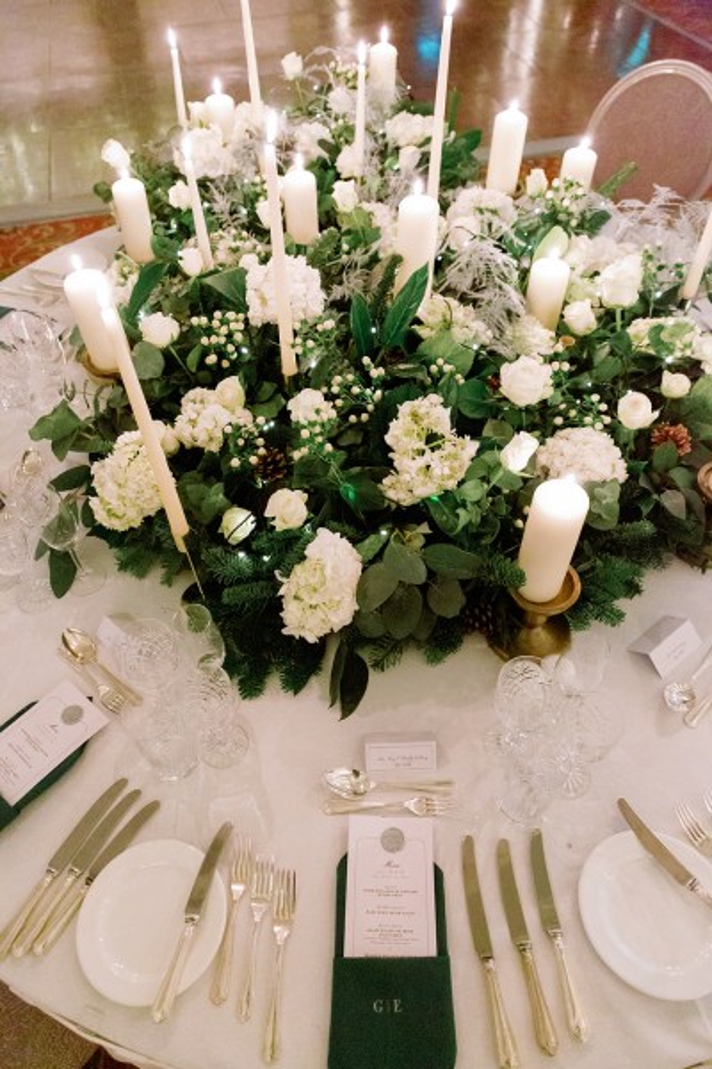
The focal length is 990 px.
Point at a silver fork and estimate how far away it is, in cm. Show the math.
Pixel: (280, 938)
Endpoints: (269, 1060), (287, 870)
Size in the image = √((287 - 269)² + (1060 - 870)²) = 191 px
Physical size ≈ 18.2 cm
Distance from the camera = focal length · physical size / size in the image = 990 · 18.2 / 191 = 94.3 cm
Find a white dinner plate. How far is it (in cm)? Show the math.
Pixel: (145, 922)
Endpoints: (104, 995), (189, 843)
Size in the image = √((189 - 104)² + (995 - 843)²) = 174 px
Physical size ≈ 16.2 cm
Distance from the camera = focal length · physical size / size in the image = 990 · 16.2 / 174 = 92.2 cm
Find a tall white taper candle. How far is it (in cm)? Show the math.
Pixel: (146, 426)
Endpoints: (107, 309), (184, 551)
Size in the image = √((184 - 107)² + (551 - 309)²) = 254 px
Physical size ≈ 25.9 cm
Distance from the camera = focal length · physical size / size in the image = 990 · 25.9 / 254 = 100.9 cm
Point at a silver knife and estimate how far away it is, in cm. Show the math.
Pixel: (486, 957)
Endpoints: (465, 836), (509, 1068)
Size in the image = √((509 - 465)² + (1068 - 836)²) = 236 px
Physical size ≈ 21.6 cm
Distance from the camera = focal length · physical size / size in the image = 990 · 21.6 / 236 = 90.6 cm
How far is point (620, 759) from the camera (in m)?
1.044
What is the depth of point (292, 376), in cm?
122.2
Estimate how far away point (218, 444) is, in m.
1.148
